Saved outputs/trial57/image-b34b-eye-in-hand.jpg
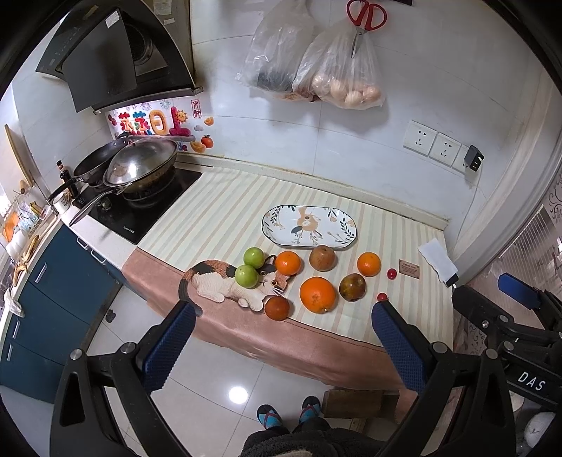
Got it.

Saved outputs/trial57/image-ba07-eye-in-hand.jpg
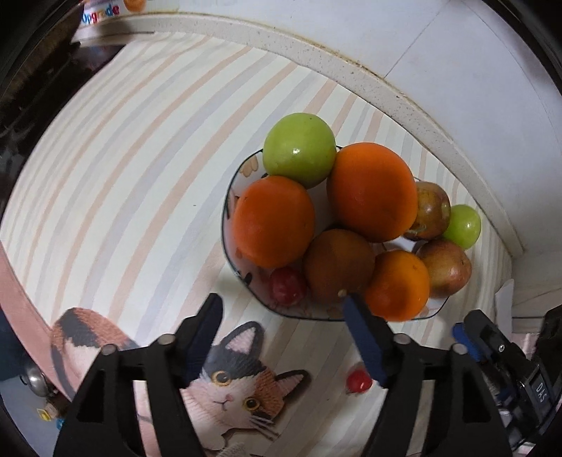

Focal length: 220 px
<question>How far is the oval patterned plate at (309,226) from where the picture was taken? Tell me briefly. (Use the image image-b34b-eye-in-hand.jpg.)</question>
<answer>About 0.643 m.</answer>
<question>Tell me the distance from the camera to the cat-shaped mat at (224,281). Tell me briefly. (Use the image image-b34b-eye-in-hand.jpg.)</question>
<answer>Close to 0.526 m.</answer>
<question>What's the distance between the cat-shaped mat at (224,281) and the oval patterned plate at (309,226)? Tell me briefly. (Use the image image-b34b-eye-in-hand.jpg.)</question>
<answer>Roughly 0.294 m in a straight line.</answer>
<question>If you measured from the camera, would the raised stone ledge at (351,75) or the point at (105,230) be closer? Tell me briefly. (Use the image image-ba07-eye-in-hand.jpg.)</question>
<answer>Going with the point at (105,230).</answer>
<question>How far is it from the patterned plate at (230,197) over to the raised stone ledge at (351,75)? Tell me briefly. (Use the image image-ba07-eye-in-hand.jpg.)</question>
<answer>About 0.252 m.</answer>
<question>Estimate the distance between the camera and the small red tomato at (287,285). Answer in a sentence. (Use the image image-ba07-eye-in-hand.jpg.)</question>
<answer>I'd estimate 0.147 m.</answer>
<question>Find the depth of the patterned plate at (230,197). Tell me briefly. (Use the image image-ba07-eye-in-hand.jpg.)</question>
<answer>Depth: 0.160 m.</answer>
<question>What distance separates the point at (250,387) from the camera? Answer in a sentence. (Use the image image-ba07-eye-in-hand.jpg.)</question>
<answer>I'd say 0.161 m.</answer>
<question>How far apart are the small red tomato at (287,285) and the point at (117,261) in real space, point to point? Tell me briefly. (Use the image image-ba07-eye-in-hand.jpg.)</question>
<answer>About 0.156 m, straight-line.</answer>
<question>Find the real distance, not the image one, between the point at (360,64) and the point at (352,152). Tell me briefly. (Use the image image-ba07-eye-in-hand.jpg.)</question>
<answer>Approximately 0.204 m.</answer>
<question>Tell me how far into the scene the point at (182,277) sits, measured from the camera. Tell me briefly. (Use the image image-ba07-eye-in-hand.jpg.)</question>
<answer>0.168 m from the camera.</answer>
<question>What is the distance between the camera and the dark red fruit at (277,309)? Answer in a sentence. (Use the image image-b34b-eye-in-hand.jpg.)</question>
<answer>That's 0.441 m.</answer>
